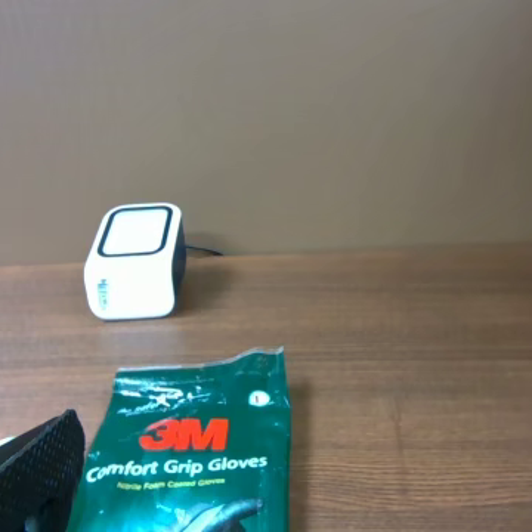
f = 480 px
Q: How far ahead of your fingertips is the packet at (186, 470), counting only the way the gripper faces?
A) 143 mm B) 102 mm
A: A
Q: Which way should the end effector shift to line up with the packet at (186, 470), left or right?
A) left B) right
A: A
